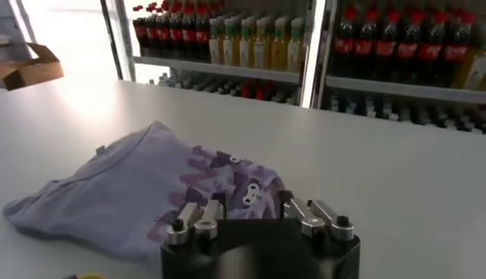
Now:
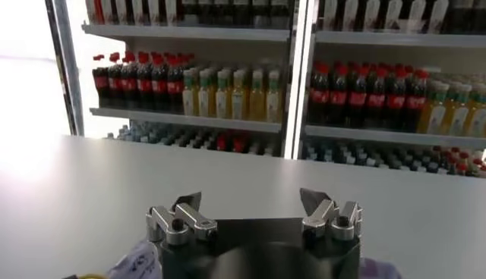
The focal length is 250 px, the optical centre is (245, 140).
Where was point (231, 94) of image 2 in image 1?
[254, 43]
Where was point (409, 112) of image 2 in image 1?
[445, 64]
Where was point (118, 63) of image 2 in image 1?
[154, 13]
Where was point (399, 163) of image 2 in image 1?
[428, 120]
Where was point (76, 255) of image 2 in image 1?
[86, 155]
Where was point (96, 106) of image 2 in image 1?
[138, 55]
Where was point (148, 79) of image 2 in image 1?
[179, 29]
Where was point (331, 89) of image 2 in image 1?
[356, 37]
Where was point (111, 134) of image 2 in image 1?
[152, 81]
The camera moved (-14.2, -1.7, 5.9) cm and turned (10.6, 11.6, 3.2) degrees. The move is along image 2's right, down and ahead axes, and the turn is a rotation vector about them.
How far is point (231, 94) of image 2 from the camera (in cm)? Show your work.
In image 1: (254, 43)
Lens distortion: small
Corrected for the turn = (254, 43) rotated by (-10.6, -11.6, -3.2) degrees = (200, 93)
Disparity in x = 200 - 231 = -31 px
Pixels from centre = 200 - 245 = -45 px
Depth = (focal length * move right - pixels from centre * move ahead) / disparity = (250 * (-14.2) - (-45) * 5.9) / (-31) = (-3550 - (-265.5)) / (-31) = -3284.5 / (-31) = 106.0 cm
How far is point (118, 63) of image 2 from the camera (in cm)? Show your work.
In image 1: (154, 13)
Lens distortion: small
Corrected for the turn = (154, 13) rotated by (-10.6, -11.6, -3.2) degrees = (95, 64)
Disparity in x = 95 - 118 = -23 px
Pixels from centre = 95 - 245 = -150 px
Depth = (focal length * move right - pixels from centre * move ahead) / disparity = (250 * (-14.2) - (-150) * 5.9) / (-23) = (-3550 - (-885)) / (-23) = -2665 / (-23) = 115.9 cm
